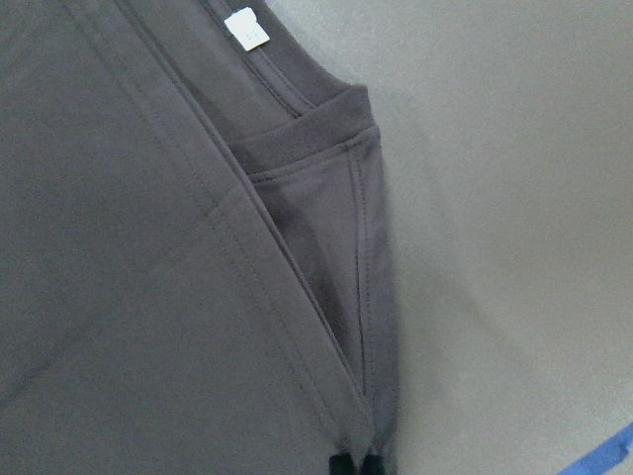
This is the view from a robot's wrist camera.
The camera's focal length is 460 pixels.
The point at (324, 440) sits 18.6 cm from the camera.
The point at (612, 401) is at a depth of 18.9 cm.
Relative to the camera, the point at (371, 263) sits at a depth of 19.6 cm.
